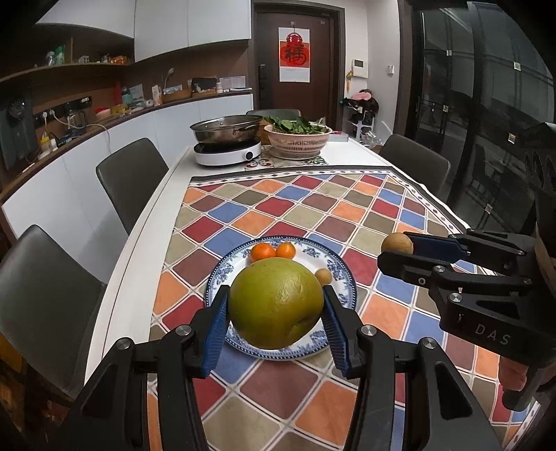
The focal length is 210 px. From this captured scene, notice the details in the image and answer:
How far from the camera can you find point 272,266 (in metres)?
0.10

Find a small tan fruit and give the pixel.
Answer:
(324, 276)

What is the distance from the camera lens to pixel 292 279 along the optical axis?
95 millimetres

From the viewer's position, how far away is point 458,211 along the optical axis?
1129mm

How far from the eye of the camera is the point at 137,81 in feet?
4.31

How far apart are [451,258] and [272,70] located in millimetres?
2343

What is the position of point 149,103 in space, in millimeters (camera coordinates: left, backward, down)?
(1115, -1373, -1171)

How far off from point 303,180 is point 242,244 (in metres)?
0.30

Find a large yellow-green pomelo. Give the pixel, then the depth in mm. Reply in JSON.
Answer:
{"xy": [276, 304], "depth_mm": 88}

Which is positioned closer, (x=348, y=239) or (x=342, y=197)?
(x=348, y=239)

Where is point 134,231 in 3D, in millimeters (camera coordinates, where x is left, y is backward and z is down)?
(334, -427, -10)

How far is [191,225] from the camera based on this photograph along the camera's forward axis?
17.15 inches

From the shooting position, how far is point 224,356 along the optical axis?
0.23m

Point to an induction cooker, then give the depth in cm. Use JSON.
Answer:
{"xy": [226, 155], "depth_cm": 64.0}

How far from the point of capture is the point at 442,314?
0.246 feet

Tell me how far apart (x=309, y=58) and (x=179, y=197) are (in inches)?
85.54

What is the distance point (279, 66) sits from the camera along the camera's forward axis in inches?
66.48

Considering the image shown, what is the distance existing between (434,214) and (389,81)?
1752mm

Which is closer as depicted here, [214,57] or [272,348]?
[272,348]

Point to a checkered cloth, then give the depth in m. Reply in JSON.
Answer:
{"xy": [312, 207], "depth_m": 0.479}

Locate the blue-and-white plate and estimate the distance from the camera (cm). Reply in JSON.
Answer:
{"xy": [342, 273], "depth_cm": 31.3}

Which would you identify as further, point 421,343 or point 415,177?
point 415,177

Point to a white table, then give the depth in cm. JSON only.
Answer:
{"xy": [146, 243], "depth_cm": 39.6}
